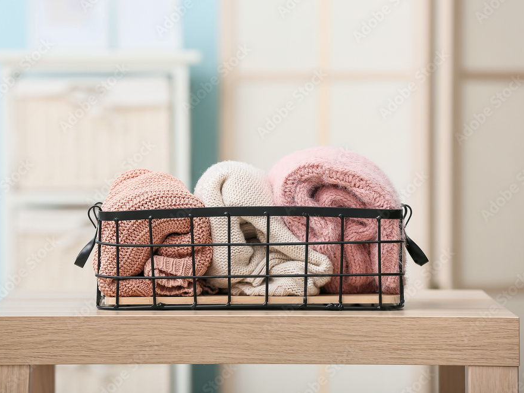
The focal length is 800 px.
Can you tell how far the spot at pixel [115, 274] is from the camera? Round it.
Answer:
85 cm
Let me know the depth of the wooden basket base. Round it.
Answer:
85 cm
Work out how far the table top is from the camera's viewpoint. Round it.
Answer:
81 cm
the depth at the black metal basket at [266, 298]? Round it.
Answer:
84 cm
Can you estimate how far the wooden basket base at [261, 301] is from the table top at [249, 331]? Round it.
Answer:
5 cm
